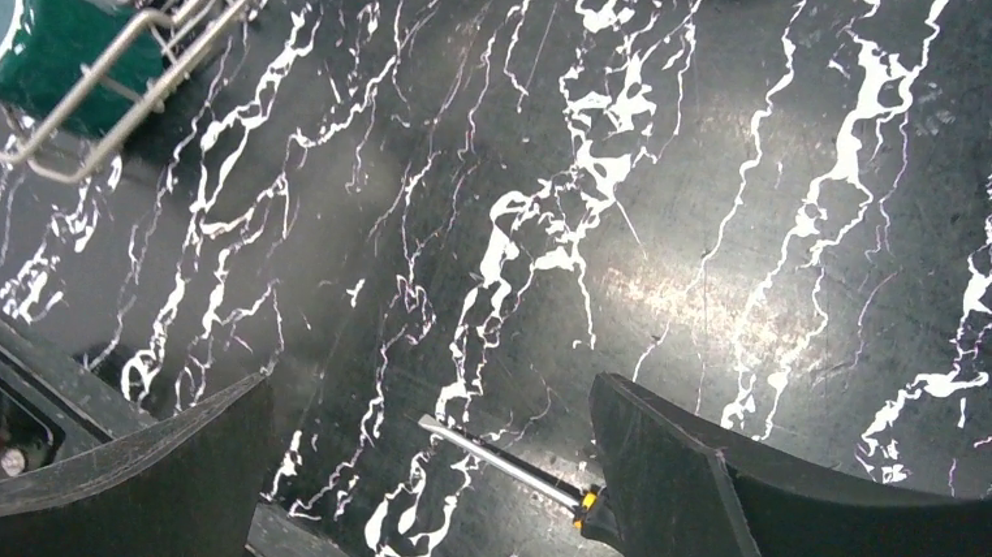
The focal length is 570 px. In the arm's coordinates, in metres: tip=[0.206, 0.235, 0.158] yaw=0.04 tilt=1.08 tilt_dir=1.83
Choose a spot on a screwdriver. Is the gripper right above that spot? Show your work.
Screwdriver: at (595, 519)
Where the gripper would land: (532, 389)
Error right in the image ≈ 0.030 m
Error up in the image ≈ -0.057 m
Image right, in the arm's axes = (cos(yaw), sin(yaw)) = (cos(0.04), sin(0.04)) = (0.999, 0.040)
Image up, in the arm's axes = (-sin(yaw), cos(yaw)) = (-0.040, 0.999)
Move = error right · image right + error up · image up = 0.030 · (0.999, 0.040) + (-0.057) · (-0.040, 0.999) = (0.032, -0.056) m
Goal = tip + move = (0.206, 0.235) + (0.032, -0.056) = (0.238, 0.179) m
Length of the move = √(0.032² + (-0.056)²) = 0.064 m
Lined up (within 0.02 m)? 0.064 ≥ 0.02, so no
